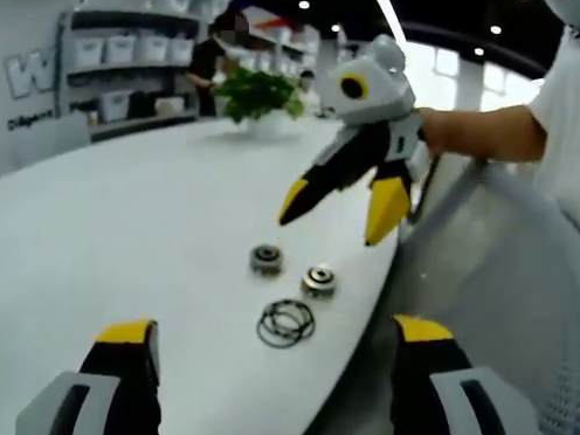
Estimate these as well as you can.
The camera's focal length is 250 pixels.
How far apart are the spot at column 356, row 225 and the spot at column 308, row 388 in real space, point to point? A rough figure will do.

301 millimetres.

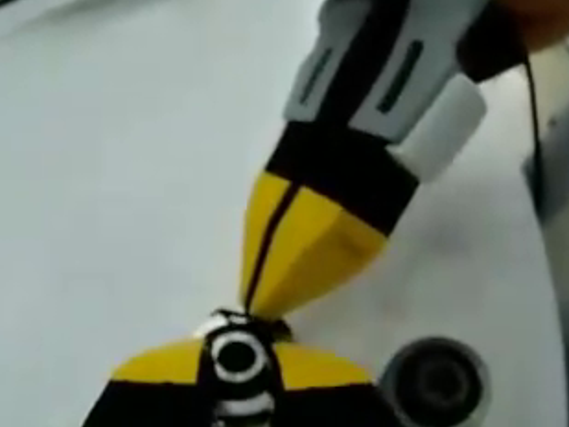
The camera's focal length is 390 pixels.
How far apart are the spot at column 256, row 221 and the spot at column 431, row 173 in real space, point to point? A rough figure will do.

61 millimetres.

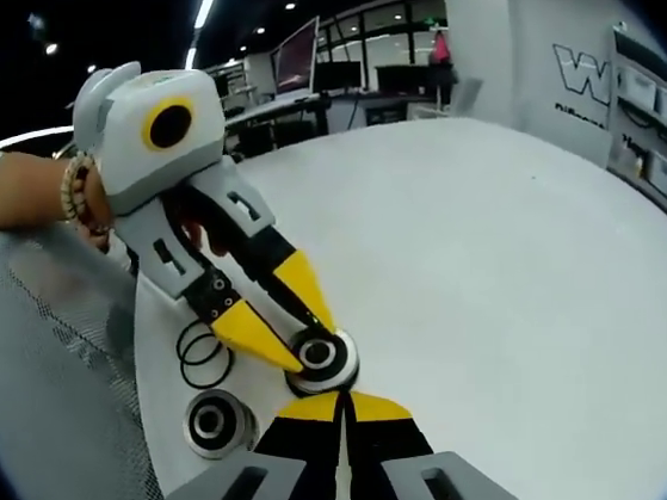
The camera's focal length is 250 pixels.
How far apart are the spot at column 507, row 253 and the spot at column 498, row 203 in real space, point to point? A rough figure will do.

106 millimetres.

